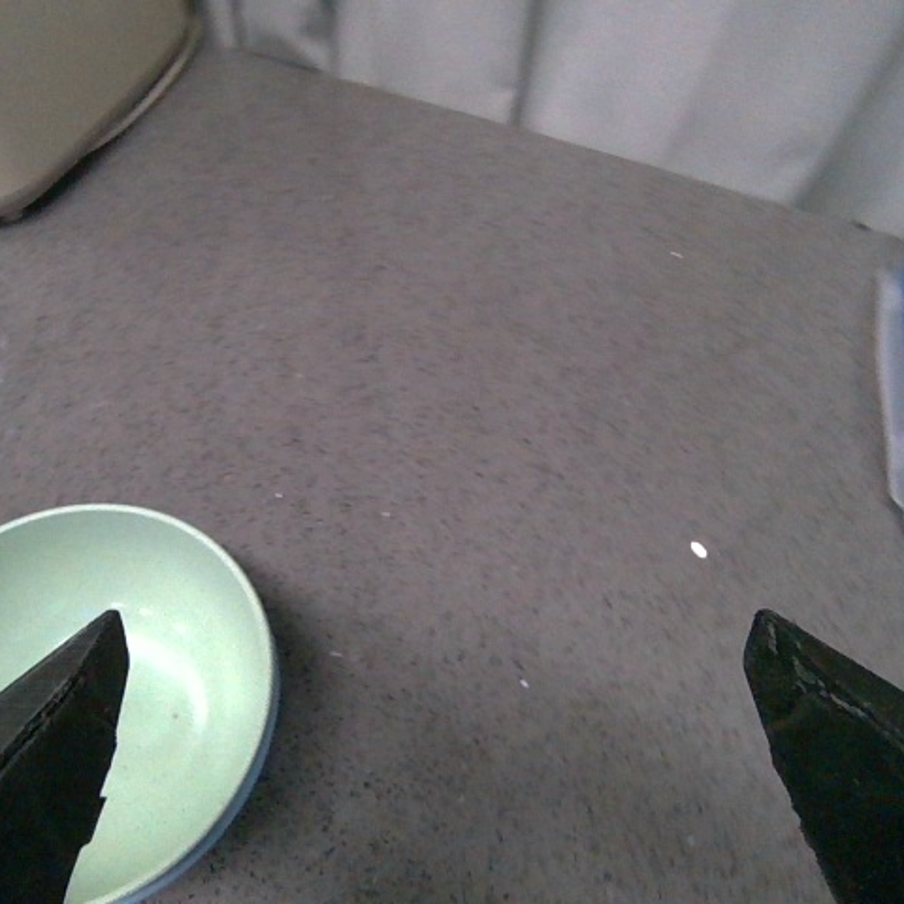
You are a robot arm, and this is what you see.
Weighing the green bowl seen at (2, 650) against the blue bowl seen at (243, 786), the one closer to the hand is the blue bowl.
